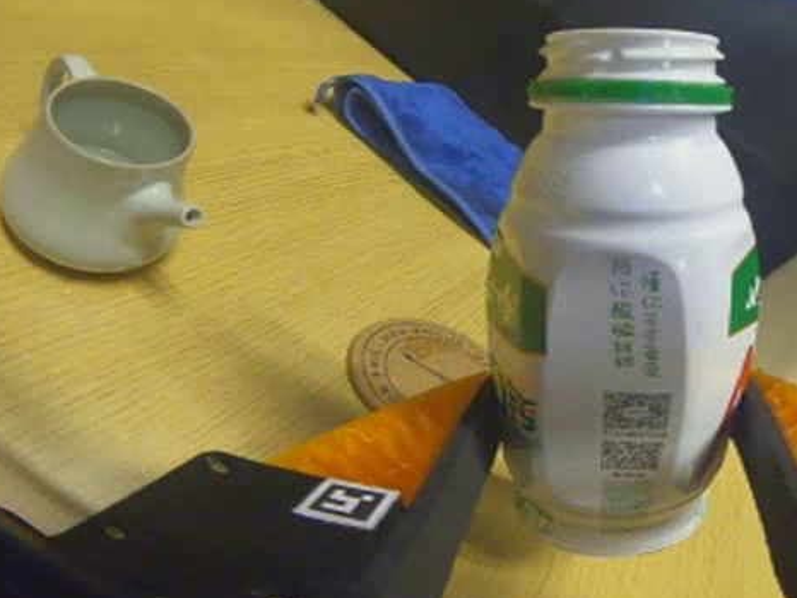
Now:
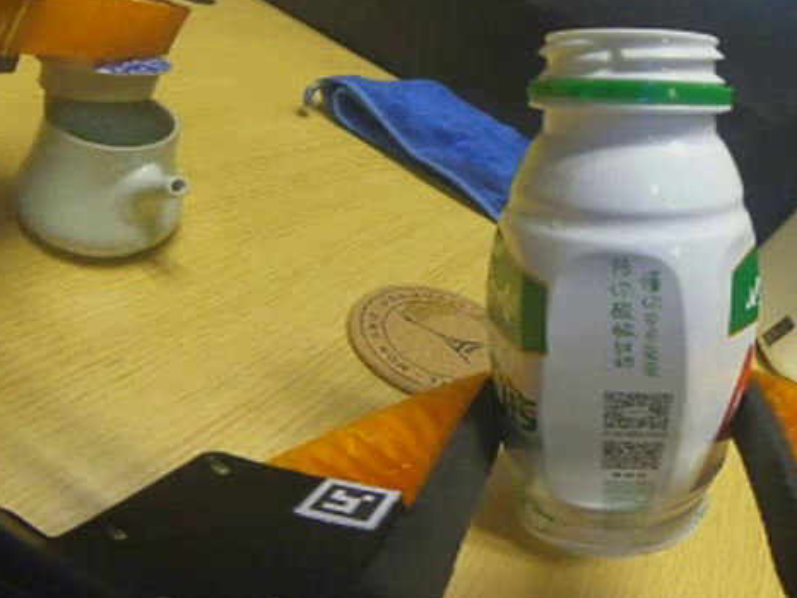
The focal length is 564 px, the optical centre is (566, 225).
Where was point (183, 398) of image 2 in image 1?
[179, 436]
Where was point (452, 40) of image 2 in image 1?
[474, 44]
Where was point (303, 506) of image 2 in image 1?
on the gripper
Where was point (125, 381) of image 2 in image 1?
[119, 413]
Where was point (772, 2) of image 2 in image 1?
out of view
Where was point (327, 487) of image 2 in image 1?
on the gripper
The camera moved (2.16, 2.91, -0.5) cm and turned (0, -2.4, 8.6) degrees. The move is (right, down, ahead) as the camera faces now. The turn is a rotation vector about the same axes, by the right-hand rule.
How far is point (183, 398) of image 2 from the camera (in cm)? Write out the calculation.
Match in image 1: (179, 436)
Lens distortion: too large to triangulate
Depth ≈ 14.7 cm
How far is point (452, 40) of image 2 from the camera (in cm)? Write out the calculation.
Match in image 1: (474, 44)
Lens distortion: too large to triangulate
Depth ≈ 63.2 cm
